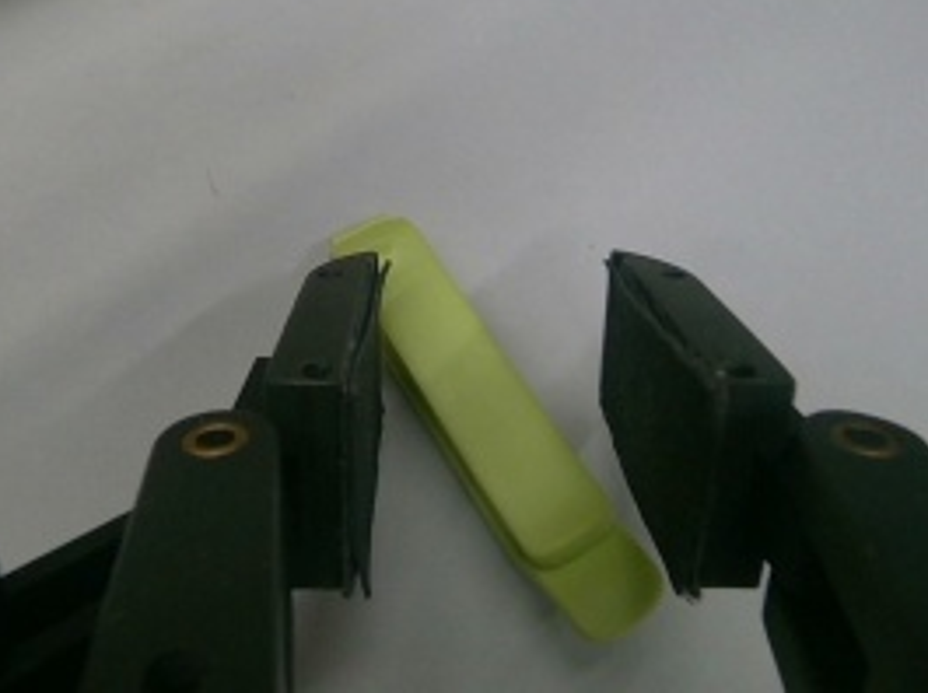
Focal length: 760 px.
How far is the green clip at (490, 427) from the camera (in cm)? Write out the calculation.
Real span ≈ 1.4 cm
Edge pixels: (449, 457), (535, 396)
Span in the image = sqrt((535 - 449)^2 + (457 - 396)^2) = 105 px
Depth = focal length * real span / span in the image = 760 * 1.4 / 105 = 10.1 cm
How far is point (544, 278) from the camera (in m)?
0.13
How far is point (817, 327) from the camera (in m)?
0.12
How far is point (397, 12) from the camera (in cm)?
15.3
